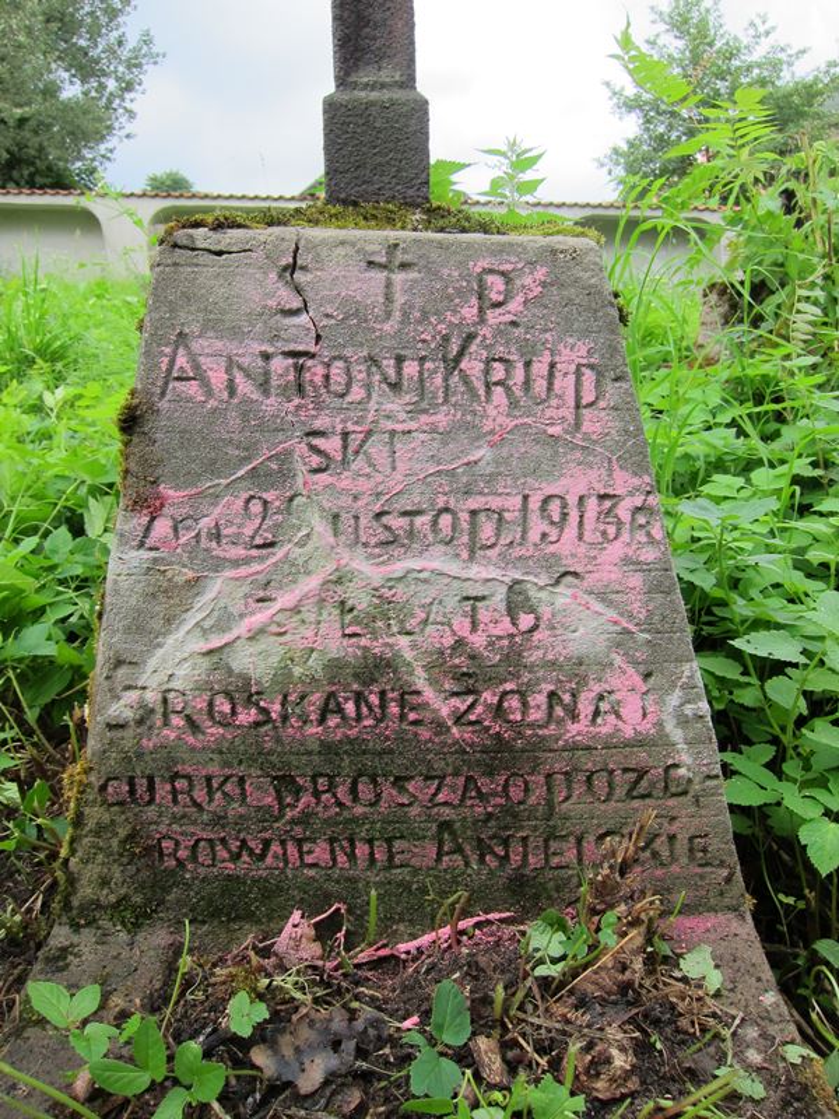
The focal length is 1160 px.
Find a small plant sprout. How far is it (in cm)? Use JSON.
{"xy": [443, 1032], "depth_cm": 83.6}
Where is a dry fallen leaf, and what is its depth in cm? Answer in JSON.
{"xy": [318, 1046], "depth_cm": 85.4}
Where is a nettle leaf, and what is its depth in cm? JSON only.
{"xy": [771, 645], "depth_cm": 98.2}
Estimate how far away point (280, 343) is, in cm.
93.0
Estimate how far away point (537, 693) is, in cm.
95.9
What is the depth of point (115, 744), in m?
0.95
